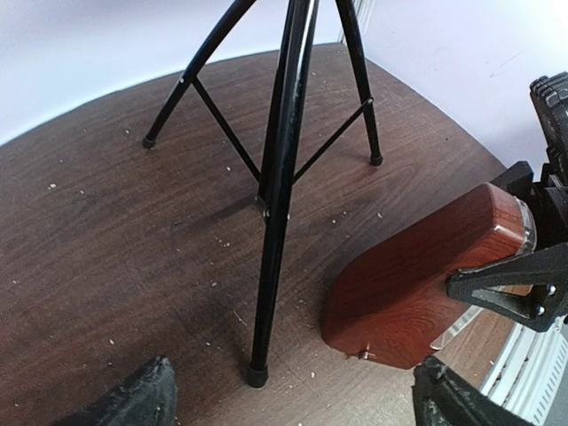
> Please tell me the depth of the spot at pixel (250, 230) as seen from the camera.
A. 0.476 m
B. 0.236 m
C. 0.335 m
C.
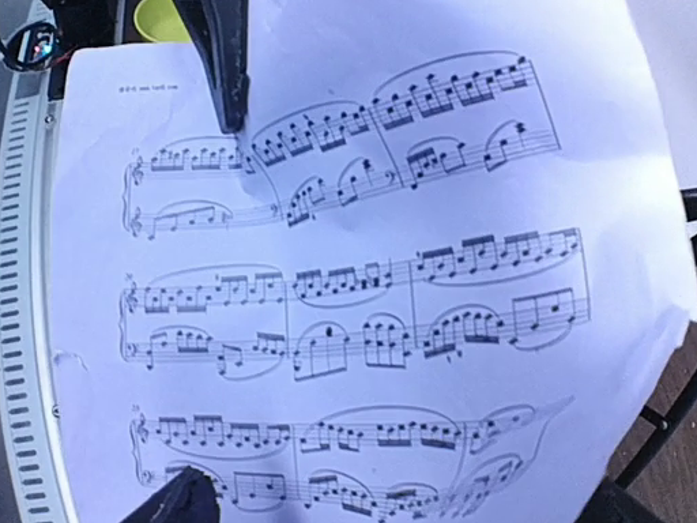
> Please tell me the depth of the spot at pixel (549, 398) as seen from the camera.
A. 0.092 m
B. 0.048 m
A.
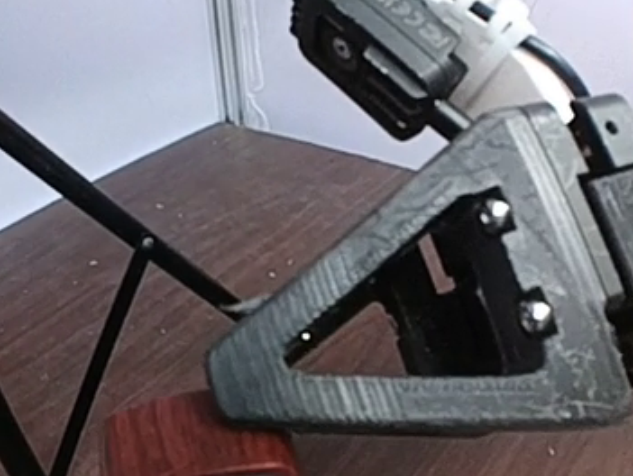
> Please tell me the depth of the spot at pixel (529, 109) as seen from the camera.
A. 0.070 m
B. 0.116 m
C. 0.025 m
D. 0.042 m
B.
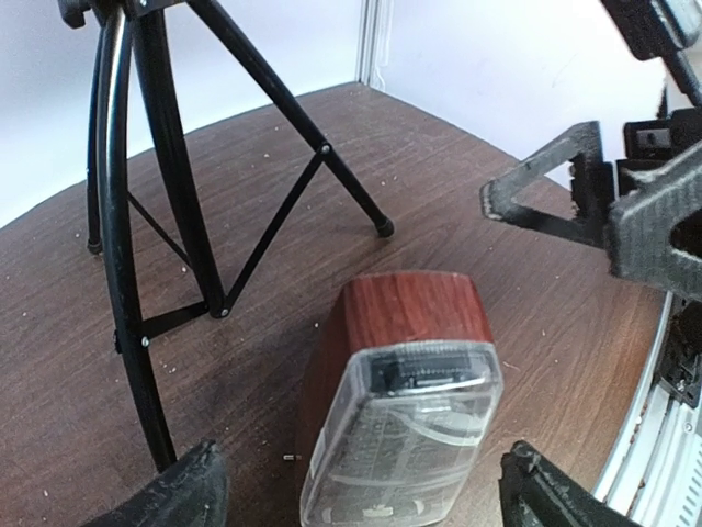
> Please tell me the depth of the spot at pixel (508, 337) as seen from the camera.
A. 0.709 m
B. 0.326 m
B.
